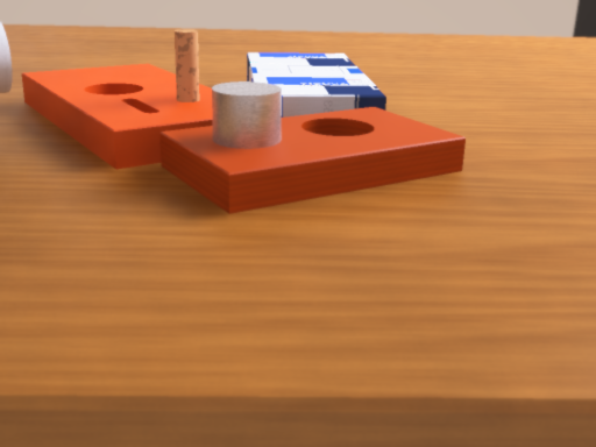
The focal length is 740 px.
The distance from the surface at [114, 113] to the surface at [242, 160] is 3.0 inches.
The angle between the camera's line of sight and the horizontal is 22 deg.
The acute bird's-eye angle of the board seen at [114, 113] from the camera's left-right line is 57 deg.
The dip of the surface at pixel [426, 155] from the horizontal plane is 90 deg.
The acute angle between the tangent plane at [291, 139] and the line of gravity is 90 deg.
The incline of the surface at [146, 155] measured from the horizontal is 90 deg.
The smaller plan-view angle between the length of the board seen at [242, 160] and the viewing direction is 58 deg.
